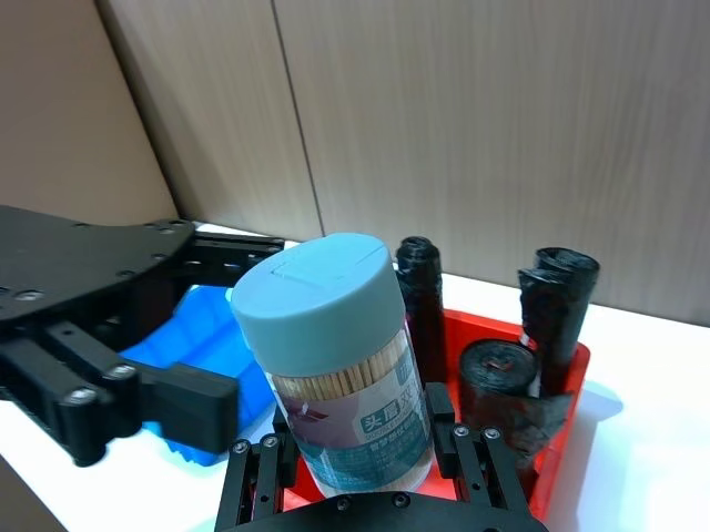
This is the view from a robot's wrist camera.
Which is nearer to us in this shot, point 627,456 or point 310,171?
point 627,456
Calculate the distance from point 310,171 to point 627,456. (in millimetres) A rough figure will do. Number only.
548
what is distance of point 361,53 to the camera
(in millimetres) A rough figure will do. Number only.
543
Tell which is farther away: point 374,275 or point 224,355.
point 224,355
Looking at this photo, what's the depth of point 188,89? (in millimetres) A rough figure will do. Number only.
764
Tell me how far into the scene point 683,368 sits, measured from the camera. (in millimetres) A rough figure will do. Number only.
427
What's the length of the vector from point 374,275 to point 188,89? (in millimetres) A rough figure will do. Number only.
785
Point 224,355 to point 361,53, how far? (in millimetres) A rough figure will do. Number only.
420
